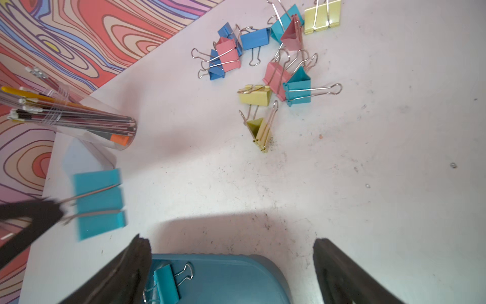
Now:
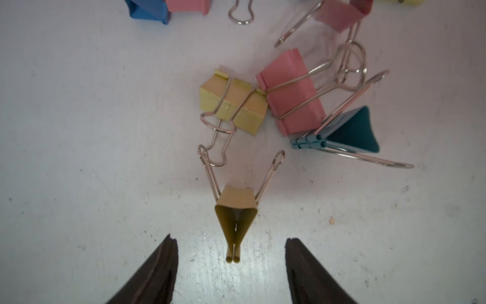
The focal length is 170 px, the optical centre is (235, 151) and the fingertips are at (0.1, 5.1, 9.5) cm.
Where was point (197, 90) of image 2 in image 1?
[238, 97]
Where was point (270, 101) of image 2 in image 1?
[271, 88]
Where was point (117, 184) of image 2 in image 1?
[205, 148]
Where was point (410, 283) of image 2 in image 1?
[389, 162]
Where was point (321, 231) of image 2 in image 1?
[316, 144]
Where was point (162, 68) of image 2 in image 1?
[223, 94]
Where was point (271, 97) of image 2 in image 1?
[271, 86]
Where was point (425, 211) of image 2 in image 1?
[383, 115]
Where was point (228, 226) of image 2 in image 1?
[252, 128]
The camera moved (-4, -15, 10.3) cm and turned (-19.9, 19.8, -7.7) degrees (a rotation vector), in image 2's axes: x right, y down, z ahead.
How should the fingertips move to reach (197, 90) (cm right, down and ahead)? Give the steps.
Same point in image 1: (238, 97)
Lens distortion: small
Without the rotation = (238, 97) rotated by (19.9, -19.8, 7.7) degrees = (185, 11)
Disparity in y = 11 − 90 = -79 px
Pixels from centre = 11 − 151 = -140 px
Depth = (focal length × move down − pixels from centre × move ahead) / disparity = (170 × (-15) − (-140) × 10.3) / (-79) = (-2550 − (-1442)) / (-79) = -1108 / (-79) = 14.0 cm
Right of the camera ≈ -3.2 cm
Down from the camera ≈ -4.7 cm
From the fingertips = (right, down, depth) − fingertips = (-3.2, -4.7, 14.0) − (0.1, 5.1, 9.5) = (-3.3, -9.8, 4.5) cm
Between the fingers? no
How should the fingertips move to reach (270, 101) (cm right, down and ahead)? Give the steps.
Same point in image 1: (271, 88)
Lens distortion: small
Without the rotation = (271, 88) rotated by (19.9, -19.8, 7.7) degrees = (227, 13)
Disparity in y = 13 − 101 = -88 px
Pixels from centre = 13 − 151 = -138 px
Depth = (focal length × move down − pixels from centre × move ahead) / disparity = (170 × (-15) − (-138) × 10.3) / (-88) = (-2550 − (-1421.4)) / (-88) = -1128.6 / (-88) = 12.8 cm
Right of the camera ≈ 2.6 cm
Down from the camera ≈ -3.5 cm
From the fingertips = (right, down, depth) − fingertips = (2.6, -3.5, 12.8) − (0.1, 5.1, 9.5) = (2.5, -8.6, 3.3) cm
Between the fingers? no
